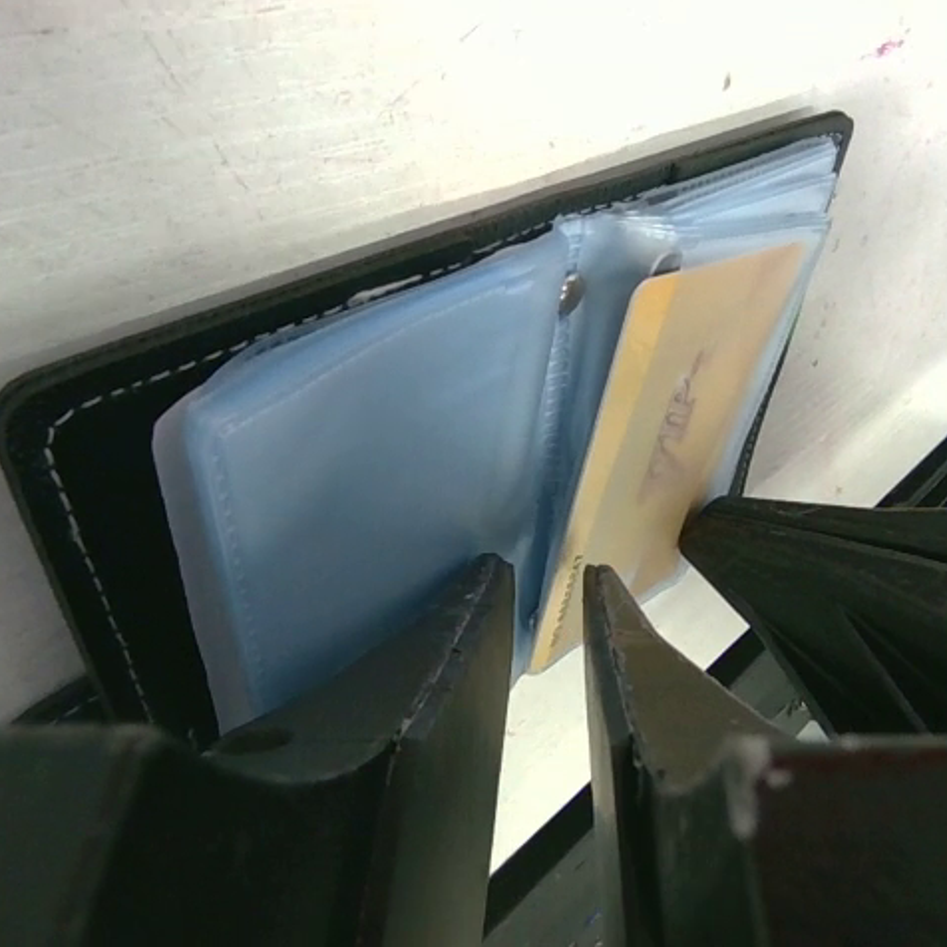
From the card holder at 72,418, the jaws are off to the right as seen in the photo.
The depth of the gold card at 705,311 relative to the card holder at 72,418, from the camera's perspective: farther.
To place the gold card at 705,311 at the card holder at 72,418, the robot would have to move it horizontally to the left in the image.
